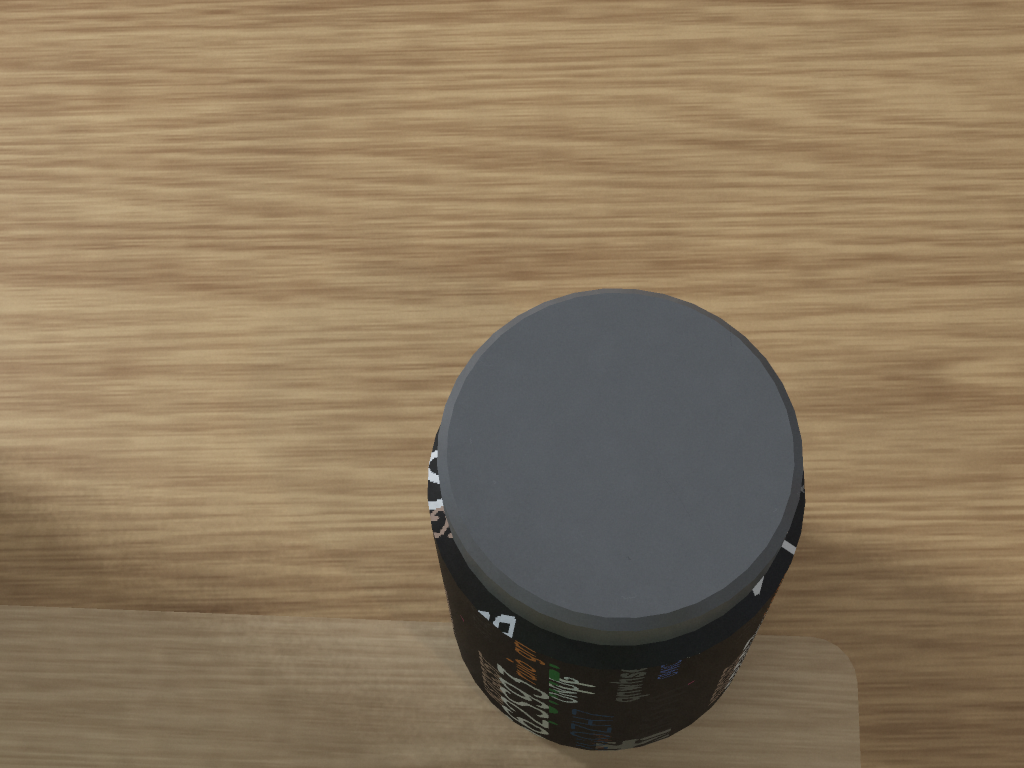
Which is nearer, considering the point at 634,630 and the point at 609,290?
the point at 634,630

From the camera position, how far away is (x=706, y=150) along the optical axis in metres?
0.462

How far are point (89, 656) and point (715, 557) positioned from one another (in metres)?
0.186

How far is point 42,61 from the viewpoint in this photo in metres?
0.478

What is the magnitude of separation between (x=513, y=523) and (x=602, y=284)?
0.157m

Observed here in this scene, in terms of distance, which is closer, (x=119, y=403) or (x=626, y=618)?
(x=626, y=618)

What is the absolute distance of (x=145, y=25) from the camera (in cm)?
48.3

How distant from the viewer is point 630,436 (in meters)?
0.307

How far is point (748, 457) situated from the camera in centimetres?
30.5

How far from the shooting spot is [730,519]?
0.984ft

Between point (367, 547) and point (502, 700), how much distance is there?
0.061m

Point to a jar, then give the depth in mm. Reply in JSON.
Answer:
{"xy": [613, 513], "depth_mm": 301}

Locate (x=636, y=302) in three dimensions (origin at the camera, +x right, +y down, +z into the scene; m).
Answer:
(0.025, -0.016, 0.318)

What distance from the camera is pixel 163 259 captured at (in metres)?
0.451

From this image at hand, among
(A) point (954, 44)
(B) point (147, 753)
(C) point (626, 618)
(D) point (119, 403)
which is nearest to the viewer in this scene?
(C) point (626, 618)

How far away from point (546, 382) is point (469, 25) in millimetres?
201

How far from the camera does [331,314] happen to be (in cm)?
44.4

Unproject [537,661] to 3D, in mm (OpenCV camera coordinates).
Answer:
(5, 55, 318)
